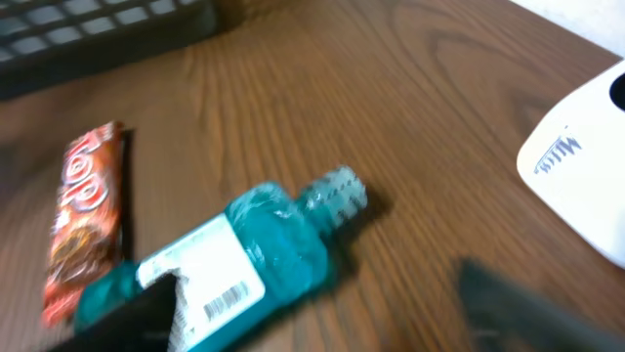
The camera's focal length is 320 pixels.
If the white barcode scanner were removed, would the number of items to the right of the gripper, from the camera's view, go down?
yes
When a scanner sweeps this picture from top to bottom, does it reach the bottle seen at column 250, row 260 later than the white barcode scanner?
yes
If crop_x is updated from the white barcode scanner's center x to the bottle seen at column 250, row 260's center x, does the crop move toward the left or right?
left
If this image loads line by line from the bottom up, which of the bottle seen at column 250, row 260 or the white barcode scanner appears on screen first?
the bottle
